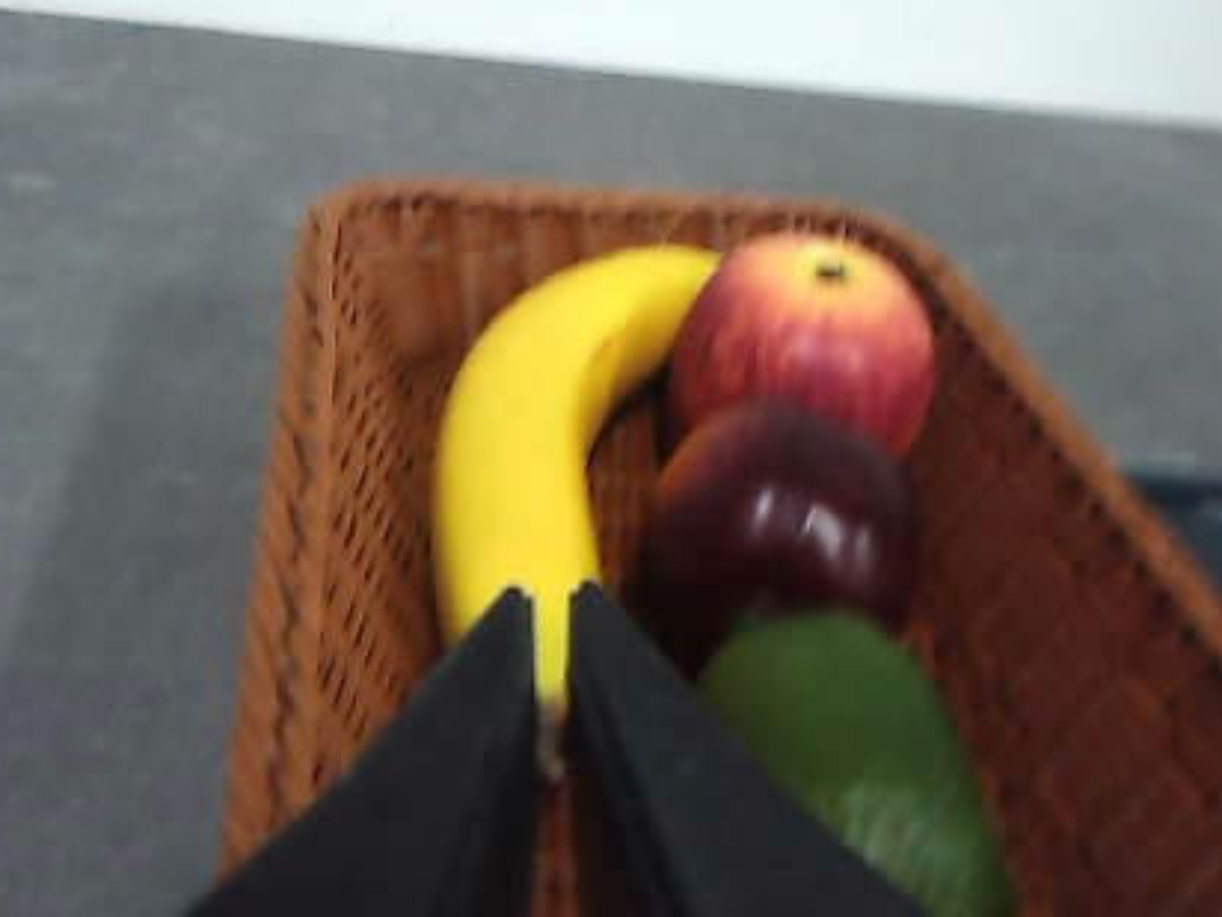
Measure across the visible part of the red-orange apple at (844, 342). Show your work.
Physical span ≈ 6.6 cm
Endpoints: (682, 324), (935, 353)
Span in pixels = √((935 − 682)² + (353 − 324)²) = 255 px
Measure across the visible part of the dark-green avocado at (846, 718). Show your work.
Physical span ≈ 6.3 cm
Endpoints: (750, 622), (1013, 884)
Span in pixels = √((1013 − 750)² + (884 − 622)²) = 371 px
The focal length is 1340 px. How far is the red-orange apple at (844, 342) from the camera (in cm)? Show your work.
Depth = focal length × physical span ÷ span in pixels = 1340 × 6.6 ÷ 255 = 34.7 cm
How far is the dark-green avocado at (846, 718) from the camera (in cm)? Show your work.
Depth = focal length × physical span ÷ span in pixels = 1340 × 6.3 ÷ 371 = 22.8 cm
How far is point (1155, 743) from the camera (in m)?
0.266
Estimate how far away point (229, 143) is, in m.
0.586
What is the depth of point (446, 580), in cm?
28.7
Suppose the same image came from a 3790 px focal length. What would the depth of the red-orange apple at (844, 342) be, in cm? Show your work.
Depth = focal length × physical span ÷ span in pixels = 3790 × 6.6 ÷ 255 = 98.1 cm
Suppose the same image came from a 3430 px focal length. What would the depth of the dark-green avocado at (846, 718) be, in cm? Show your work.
Depth = focal length × physical span ÷ span in pixels = 3430 × 6.3 ÷ 371 = 58.2 cm
